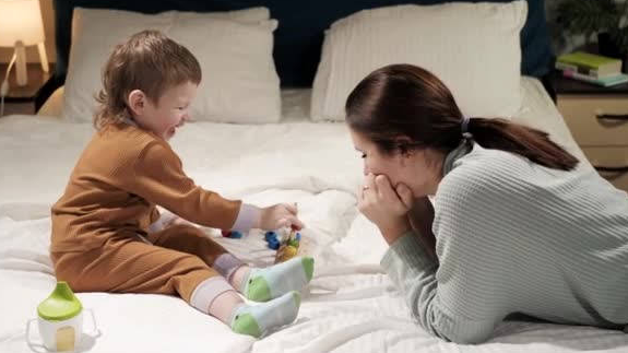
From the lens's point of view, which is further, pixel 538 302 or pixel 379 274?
pixel 379 274

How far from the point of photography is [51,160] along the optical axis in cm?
263

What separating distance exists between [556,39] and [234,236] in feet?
6.65

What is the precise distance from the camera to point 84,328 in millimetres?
1601

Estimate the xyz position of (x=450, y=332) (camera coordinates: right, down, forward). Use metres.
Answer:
(0.23, 0.27, 1.52)

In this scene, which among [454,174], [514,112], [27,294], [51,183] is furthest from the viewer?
[514,112]

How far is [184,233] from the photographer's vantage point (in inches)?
76.2

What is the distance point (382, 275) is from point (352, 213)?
0.39 m

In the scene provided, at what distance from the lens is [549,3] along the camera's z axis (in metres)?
3.53

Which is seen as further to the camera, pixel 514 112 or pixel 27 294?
pixel 514 112

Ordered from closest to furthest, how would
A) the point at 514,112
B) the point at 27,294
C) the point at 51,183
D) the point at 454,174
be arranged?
the point at 454,174 < the point at 27,294 < the point at 51,183 < the point at 514,112

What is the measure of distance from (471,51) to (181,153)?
102cm

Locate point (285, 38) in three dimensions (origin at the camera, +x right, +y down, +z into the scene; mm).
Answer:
(-107, -520, 3369)

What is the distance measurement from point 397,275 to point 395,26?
5.04 ft

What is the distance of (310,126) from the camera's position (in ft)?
9.65

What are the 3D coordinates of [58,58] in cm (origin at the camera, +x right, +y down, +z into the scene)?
(-99, -46, 344)

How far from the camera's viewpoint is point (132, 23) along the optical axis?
310 cm

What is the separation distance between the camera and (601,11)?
3.29 meters

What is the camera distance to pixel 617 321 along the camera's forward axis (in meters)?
1.52

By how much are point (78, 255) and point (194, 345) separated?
0.40 metres

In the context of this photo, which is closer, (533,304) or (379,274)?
(533,304)

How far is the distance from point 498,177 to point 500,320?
29 cm

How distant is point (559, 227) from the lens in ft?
4.76
